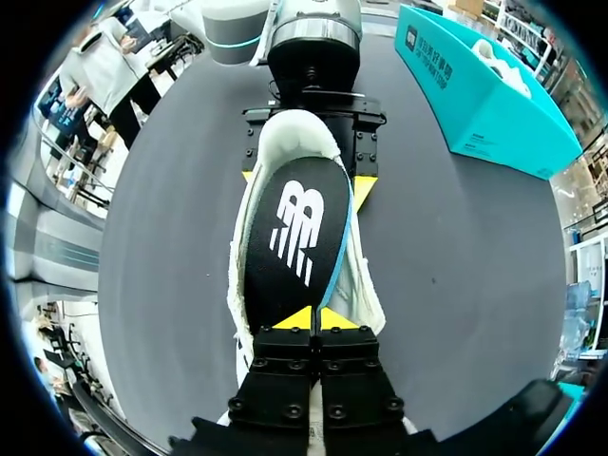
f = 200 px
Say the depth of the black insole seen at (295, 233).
11.3cm
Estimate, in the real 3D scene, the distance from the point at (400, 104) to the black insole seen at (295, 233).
27.6cm
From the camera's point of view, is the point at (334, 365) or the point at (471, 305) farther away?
the point at (471, 305)
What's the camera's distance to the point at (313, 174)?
11.6cm
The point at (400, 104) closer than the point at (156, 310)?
no
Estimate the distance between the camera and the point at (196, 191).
23.2cm
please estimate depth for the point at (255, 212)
12.2cm
